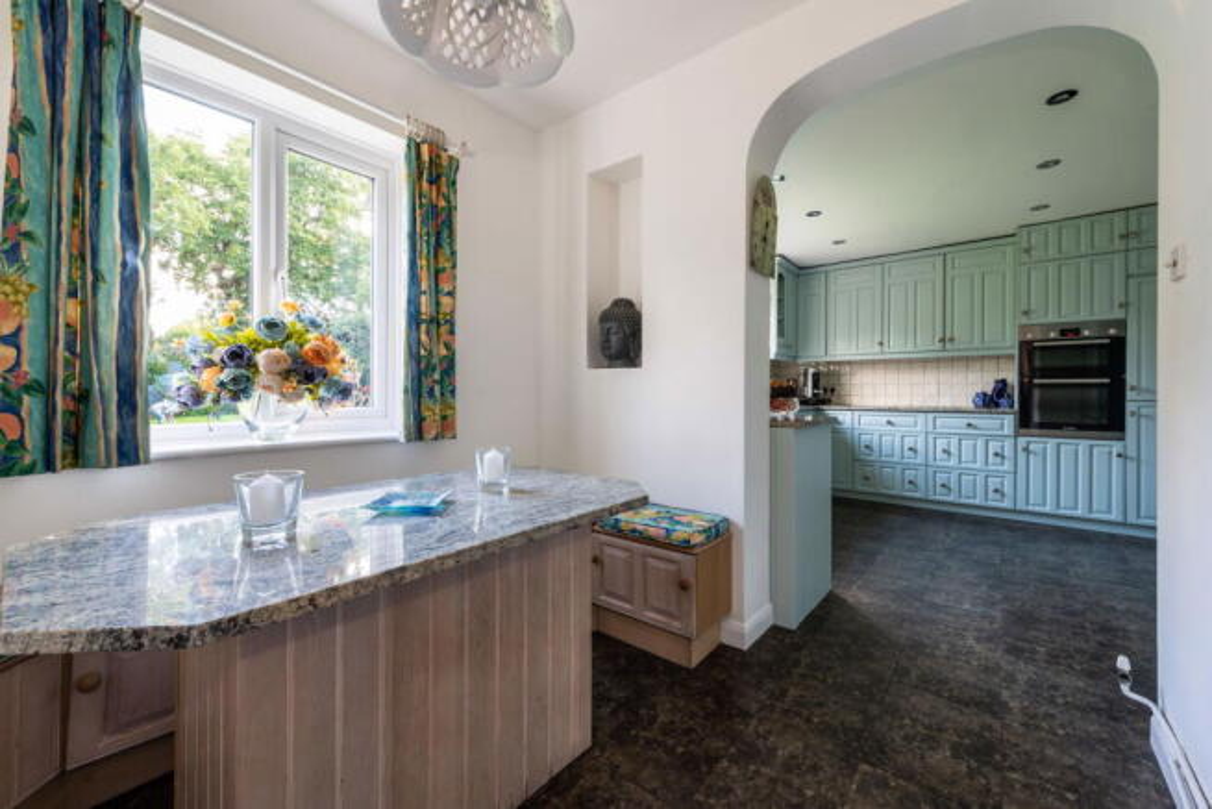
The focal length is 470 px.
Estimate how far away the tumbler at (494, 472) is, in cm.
157.2
